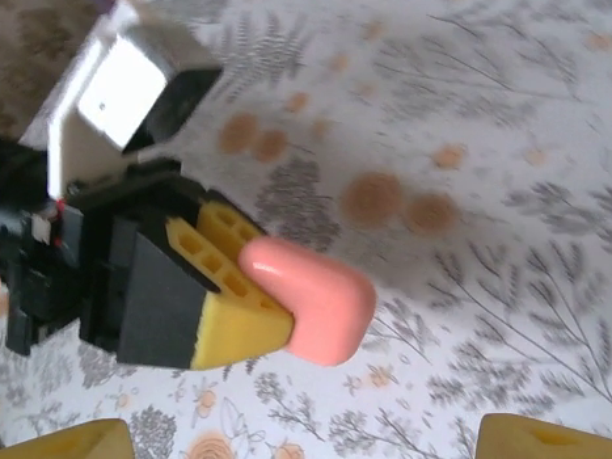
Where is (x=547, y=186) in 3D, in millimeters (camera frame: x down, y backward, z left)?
(-23, -273, -128)

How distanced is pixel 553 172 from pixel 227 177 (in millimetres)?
234

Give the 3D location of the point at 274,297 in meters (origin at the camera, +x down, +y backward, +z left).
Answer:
(0.026, -0.200, 0.012)

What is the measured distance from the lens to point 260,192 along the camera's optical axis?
0.38 meters

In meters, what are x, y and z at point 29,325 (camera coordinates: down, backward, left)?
(0.036, -0.186, 0.102)

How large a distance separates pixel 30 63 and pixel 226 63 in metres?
0.38

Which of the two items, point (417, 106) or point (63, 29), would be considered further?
point (63, 29)

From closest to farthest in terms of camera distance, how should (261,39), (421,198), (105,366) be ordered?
(421,198) → (105,366) → (261,39)

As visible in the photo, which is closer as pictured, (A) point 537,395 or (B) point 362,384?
(A) point 537,395

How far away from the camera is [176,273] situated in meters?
0.18

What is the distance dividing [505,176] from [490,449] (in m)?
0.23

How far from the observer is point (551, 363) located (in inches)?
9.35

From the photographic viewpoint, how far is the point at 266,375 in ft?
1.03

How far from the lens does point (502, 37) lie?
12.83 inches

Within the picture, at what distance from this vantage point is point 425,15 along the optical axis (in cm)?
36.8

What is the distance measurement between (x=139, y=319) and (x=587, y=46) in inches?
11.09

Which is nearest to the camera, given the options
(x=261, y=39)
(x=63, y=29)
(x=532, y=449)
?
(x=532, y=449)

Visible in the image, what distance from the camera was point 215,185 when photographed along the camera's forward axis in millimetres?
409

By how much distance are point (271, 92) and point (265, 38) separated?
6.6 cm

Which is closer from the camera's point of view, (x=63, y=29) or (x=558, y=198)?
(x=558, y=198)

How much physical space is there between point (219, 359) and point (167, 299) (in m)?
0.03

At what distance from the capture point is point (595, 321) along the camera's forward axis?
0.773 feet

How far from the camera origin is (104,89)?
17.3 centimetres
